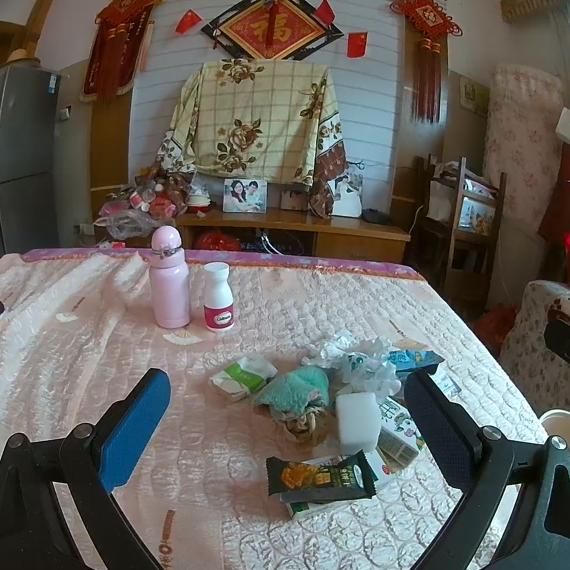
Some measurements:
Prompt: If a pointer landed on the pink flask when it was meant for the dark snack wrapper, which direction would correct it, right or left? Format: JSON
Response: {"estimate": "right"}

Prompt: If the robot finishes with the white pill bottle located at (217,298) and moves on to the dark snack wrapper, is its sideways motion in the image to the left or right? Format: JSON
Response: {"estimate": "right"}

Prompt: To put the pink flask at the image centre by sliding the object itself, should it move left or right? Format: JSON
Response: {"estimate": "right"}

Prompt: Picture this frame reflected across its vertical center line. On which side of the white foam block located at (357,420), right or left, does the white pill bottle located at (217,298) land? Format: JSON
Response: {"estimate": "right"}

